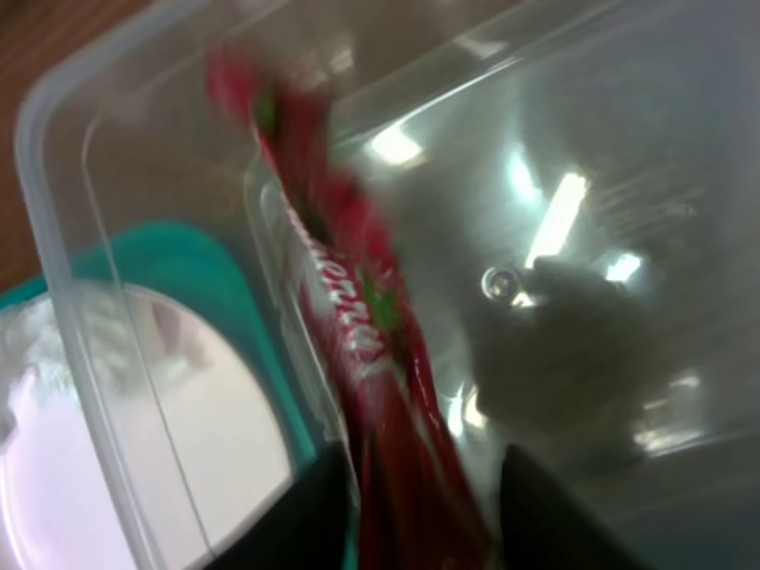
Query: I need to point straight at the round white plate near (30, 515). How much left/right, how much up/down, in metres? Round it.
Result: left by 0.20 metres; down by 0.14 metres
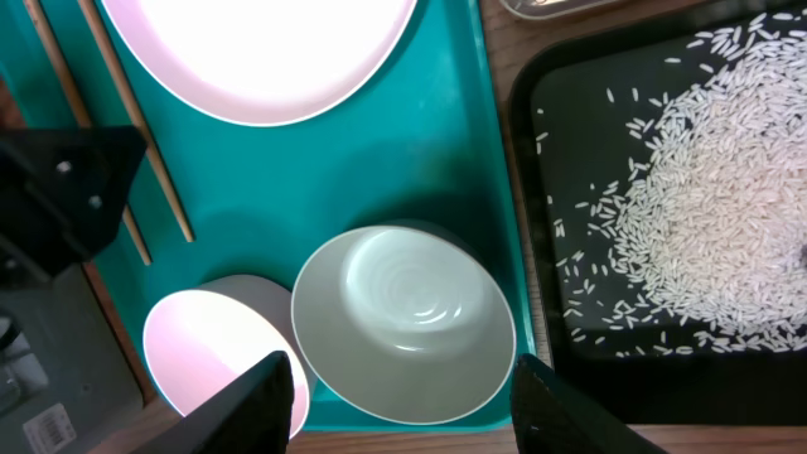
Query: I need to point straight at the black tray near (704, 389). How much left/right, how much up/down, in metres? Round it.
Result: right by 0.17 metres; down by 0.11 metres
